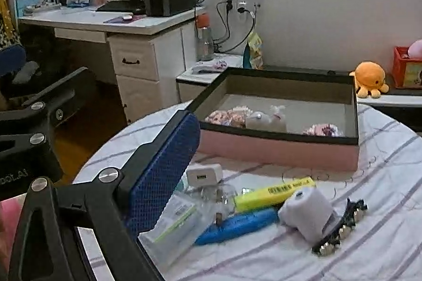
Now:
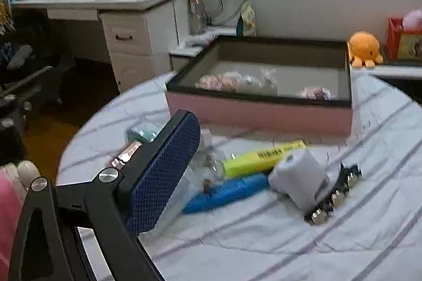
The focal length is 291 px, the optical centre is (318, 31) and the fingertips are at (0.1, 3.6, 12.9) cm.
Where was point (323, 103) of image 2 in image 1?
[330, 140]
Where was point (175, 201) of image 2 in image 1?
[187, 231]
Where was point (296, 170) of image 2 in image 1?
[305, 205]
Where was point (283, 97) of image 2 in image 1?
[291, 134]
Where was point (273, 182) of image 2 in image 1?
[282, 216]
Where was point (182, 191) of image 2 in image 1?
[194, 223]
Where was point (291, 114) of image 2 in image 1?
[299, 150]
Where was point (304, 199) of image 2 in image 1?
[312, 232]
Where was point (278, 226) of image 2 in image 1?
[287, 258]
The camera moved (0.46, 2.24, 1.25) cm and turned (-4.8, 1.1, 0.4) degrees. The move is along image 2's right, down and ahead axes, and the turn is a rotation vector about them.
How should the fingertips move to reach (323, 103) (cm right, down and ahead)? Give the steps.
Same point in image 1: (330, 140)
Lens distortion: too large to triangulate
Depth: about 37.3 cm
Right of the camera: about 0.7 cm
Down from the camera: about 9.4 cm
From the fingertips = (right, down, depth) - fingertips = (0.7, 9.4, 37.3) - (0.1, 3.6, 12.9) = (0.6, 5.8, 24.4) cm
Would the fingertips close on that exact spot? no
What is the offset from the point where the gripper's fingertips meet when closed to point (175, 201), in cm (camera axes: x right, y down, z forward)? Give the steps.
Same point in image 1: (187, 231)
Lens distortion: large, but it has little effect on this depth
Without the rotation = (187, 231) rotated by (4.8, -1.1, -0.4) degrees = (188, 199)
Parallax in x = 188 - 175 = 13 px
Pixels from centre = 188 - 318 = -130 px
Depth = (focal length * move right - pixels from centre * move ahead) / parallax = (291 * 0.46 - (-130) * 1.25) / 13 = (133.86 - (-162.5)) / 13 = 296.36 / 13 = 22.8 cm
Right of the camera: about -14.2 cm
Down from the camera: about 17.0 cm
From the fingertips = (right, down, depth) - fingertips = (-14.2, 17.0, 22.8) - (0.1, 3.6, 12.9) = (-14.3, 13.4, 9.9) cm
Would the fingertips close on that exact spot? no
